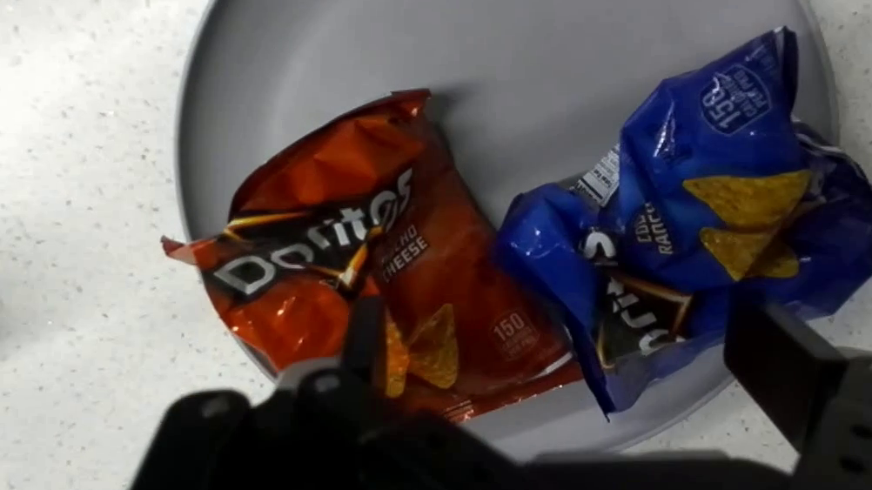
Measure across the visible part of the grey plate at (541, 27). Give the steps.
Actual size ≈ 25.0 cm
Opposite edges: (184, 89), (824, 59)
Apparent size = √((824 - 184)² + (89 - 59)²) = 641 px
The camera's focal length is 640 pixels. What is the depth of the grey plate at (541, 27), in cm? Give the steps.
Distance = focal length · actual size / apparent size = 640 · 25.0 / 641 = 25.0 cm
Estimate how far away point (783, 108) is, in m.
0.19
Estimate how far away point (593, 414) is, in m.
0.29
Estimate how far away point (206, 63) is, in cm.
25.1
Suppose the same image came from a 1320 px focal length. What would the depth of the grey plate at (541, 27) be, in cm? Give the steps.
Distance = focal length · actual size / apparent size = 1320 · 25.0 / 641 = 51.5 cm
